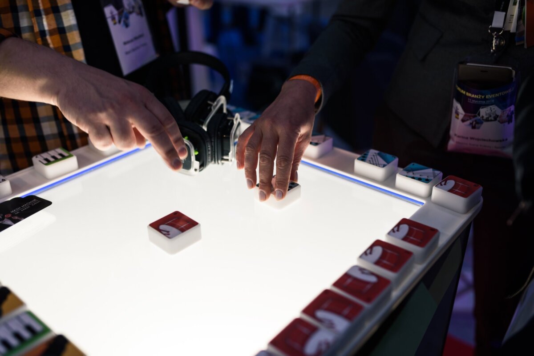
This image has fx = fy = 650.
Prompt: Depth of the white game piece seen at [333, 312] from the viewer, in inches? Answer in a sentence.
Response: The estimated depth of the white game piece seen at [333, 312] from the camera is 28 in.

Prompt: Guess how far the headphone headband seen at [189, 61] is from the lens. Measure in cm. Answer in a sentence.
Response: The distance between the lens and the headphone headband seen at [189, 61] is 111 cm.

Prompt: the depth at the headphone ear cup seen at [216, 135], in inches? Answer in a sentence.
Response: From the lens, the headphone ear cup seen at [216, 135] is about 39 in away.

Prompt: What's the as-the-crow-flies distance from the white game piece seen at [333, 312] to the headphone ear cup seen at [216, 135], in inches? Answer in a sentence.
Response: The distance of the white game piece seen at [333, 312] from the headphone ear cup seen at [216, 135] is about 15 in.

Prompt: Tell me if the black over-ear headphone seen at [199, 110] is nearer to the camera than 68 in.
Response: Yes.

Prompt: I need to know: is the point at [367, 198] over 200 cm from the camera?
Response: No.

